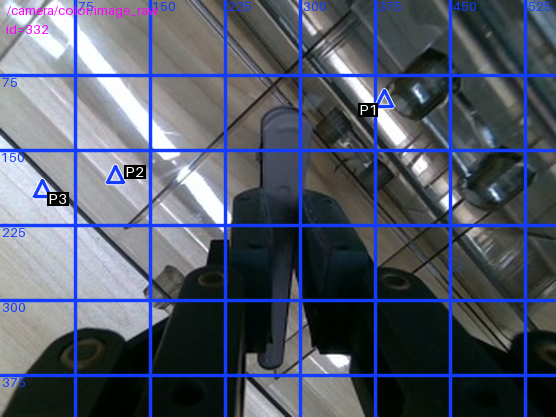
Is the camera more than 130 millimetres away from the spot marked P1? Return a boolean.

True

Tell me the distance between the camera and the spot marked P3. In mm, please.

156 millimetres.

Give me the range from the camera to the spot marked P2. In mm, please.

159 millimetres.

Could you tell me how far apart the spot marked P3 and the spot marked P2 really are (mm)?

32 millimetres.

